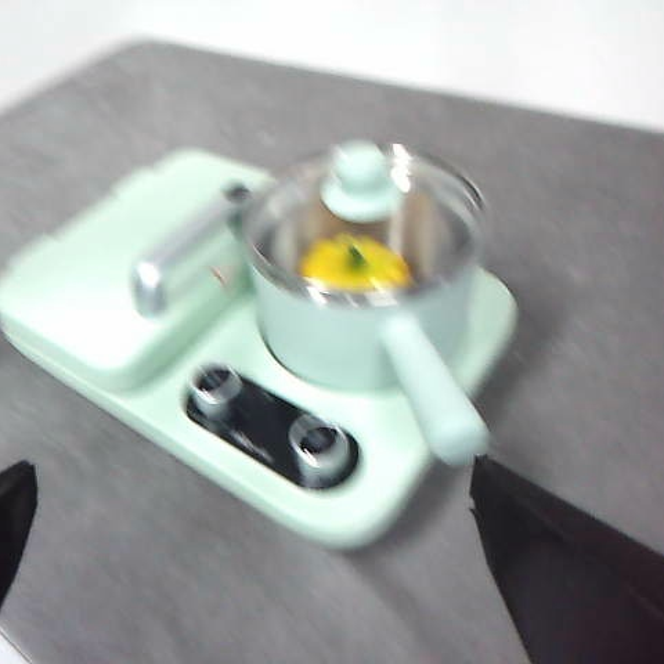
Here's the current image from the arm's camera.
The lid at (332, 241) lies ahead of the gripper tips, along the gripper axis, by 35.3 cm.
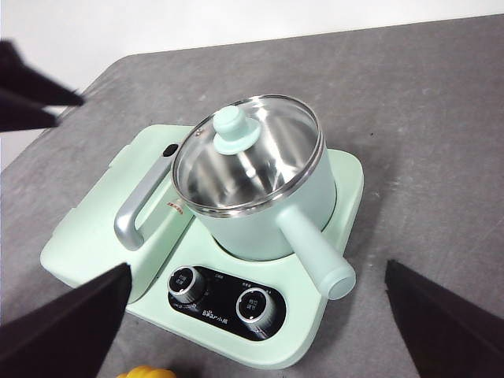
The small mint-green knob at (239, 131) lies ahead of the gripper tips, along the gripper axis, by 21.3 cm.
